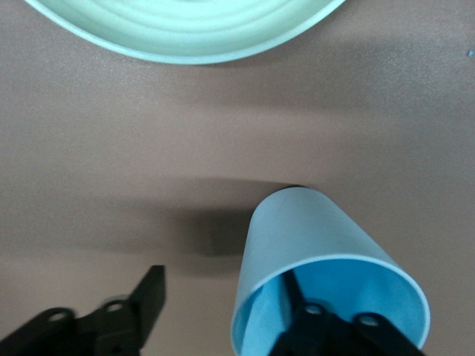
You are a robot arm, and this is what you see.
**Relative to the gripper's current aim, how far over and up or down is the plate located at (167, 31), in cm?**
2.4 centimetres left / 13.5 centimetres up

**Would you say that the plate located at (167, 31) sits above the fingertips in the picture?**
yes

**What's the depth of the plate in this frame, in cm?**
13.5 centimetres

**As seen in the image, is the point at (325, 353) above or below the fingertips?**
below

